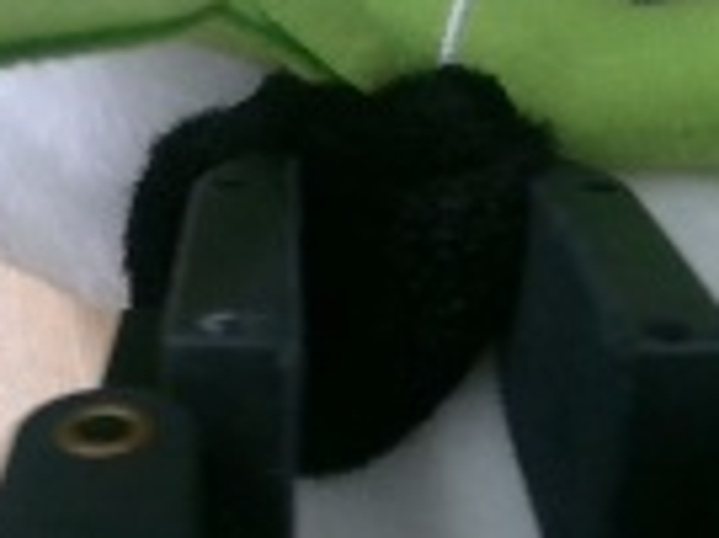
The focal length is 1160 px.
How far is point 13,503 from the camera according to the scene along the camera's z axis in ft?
0.21

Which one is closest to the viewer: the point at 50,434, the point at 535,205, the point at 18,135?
the point at 50,434

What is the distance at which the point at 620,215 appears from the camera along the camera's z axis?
89 mm

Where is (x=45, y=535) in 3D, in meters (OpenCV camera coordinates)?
(-0.017, 0.014, 0.061)

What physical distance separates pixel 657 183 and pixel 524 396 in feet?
0.08

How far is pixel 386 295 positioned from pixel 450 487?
16 millimetres

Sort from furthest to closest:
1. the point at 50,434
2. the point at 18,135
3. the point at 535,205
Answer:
the point at 18,135 → the point at 535,205 → the point at 50,434

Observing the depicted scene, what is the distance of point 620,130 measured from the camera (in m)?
0.10

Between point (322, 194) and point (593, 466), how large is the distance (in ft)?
0.11

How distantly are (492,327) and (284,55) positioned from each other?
1.14 inches

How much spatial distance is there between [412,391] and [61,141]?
4.7 centimetres

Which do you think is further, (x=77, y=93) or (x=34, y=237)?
(x=34, y=237)

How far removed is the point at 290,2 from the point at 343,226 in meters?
0.02

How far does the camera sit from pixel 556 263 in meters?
0.09

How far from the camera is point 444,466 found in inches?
3.84

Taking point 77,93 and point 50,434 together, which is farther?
point 77,93

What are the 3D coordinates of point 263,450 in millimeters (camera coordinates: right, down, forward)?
(-6, 11, 74)

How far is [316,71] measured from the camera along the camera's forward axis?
0.10 meters

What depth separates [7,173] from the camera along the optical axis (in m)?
0.13

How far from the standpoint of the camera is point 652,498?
0.251 feet

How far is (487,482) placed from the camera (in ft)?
0.32

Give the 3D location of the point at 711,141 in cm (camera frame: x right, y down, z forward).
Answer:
(2.9, -1.1, 9.8)

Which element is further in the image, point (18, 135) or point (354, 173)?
point (18, 135)
